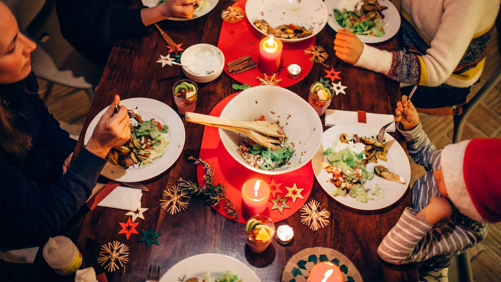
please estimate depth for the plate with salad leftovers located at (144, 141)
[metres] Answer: 0.926 m
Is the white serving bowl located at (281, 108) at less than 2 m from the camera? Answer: yes
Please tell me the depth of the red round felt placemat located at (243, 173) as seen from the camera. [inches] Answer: 36.5 in
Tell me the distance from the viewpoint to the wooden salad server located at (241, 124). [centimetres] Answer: 87.2 cm
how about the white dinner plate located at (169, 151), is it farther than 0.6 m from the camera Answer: yes
